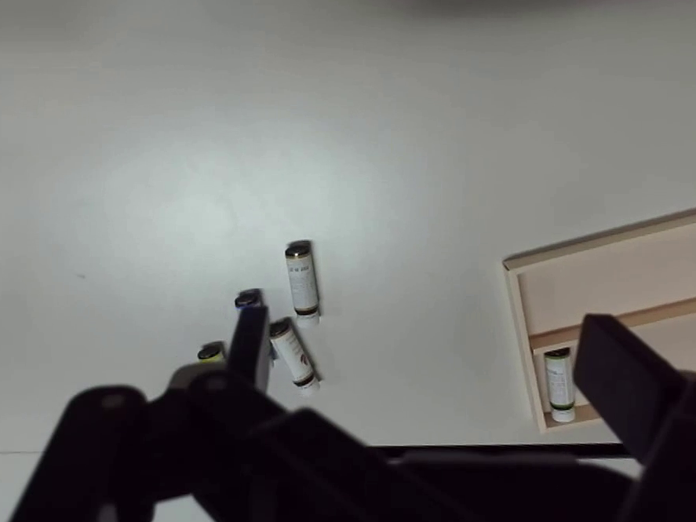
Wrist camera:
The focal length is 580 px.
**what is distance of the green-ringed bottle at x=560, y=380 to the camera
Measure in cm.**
58.3 cm

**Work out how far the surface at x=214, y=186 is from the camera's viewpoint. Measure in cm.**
53.3 cm

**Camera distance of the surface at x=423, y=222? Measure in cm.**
54.6 cm

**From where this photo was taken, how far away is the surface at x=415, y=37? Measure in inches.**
19.5 in

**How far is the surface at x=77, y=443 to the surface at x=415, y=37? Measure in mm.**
471 mm

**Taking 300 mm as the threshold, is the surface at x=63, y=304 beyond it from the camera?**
yes

